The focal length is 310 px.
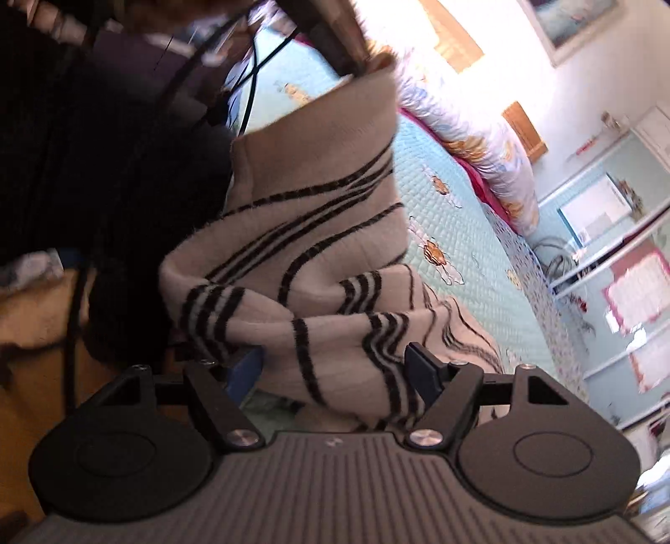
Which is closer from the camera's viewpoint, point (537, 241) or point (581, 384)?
point (581, 384)

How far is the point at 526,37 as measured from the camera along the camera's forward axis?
1074mm

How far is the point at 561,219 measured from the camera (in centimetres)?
209.4

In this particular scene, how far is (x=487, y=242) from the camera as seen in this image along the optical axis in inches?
33.54

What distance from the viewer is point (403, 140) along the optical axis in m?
0.800

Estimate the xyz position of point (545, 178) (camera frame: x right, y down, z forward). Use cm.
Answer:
(165.2, -76.6, 201.6)

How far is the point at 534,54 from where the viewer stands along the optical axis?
1.157 m

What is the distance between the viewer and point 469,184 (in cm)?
110.2

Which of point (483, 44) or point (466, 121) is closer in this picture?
point (466, 121)

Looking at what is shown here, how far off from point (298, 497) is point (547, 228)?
281.4 cm

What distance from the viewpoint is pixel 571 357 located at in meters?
1.102

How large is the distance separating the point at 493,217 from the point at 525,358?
2.902 feet

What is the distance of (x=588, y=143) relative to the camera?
164.7cm

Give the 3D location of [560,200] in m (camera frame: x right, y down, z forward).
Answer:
(1.889, -0.631, 2.119)

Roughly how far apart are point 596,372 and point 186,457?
101.03 inches

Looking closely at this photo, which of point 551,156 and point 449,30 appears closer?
point 449,30

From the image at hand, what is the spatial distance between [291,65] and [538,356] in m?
0.924

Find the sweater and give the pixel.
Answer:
(310,259)
